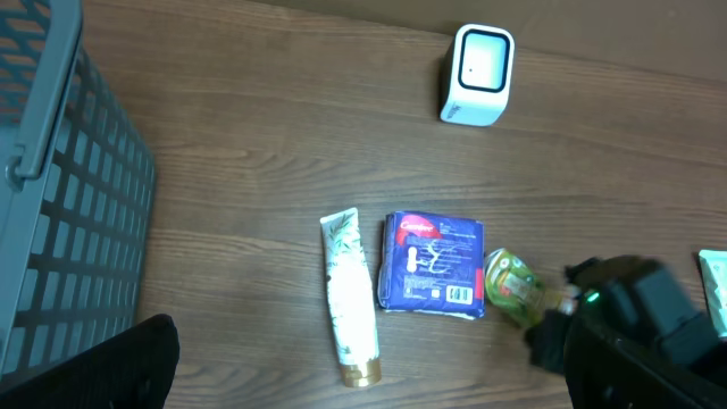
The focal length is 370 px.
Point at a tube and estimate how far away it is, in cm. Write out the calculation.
Location: (349, 289)
Endpoints: (341, 212), (360, 386)
Span in the image = √((360 − 341)² + (386 − 212)²) = 175 px
Actual span ≈ 20.9 cm
Distance = focal length × actual span ÷ span in the image = 370 × 20.9 ÷ 175 = 44.2 cm
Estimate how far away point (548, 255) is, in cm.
55.1
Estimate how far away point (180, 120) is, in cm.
51.3
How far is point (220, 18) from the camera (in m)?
0.562
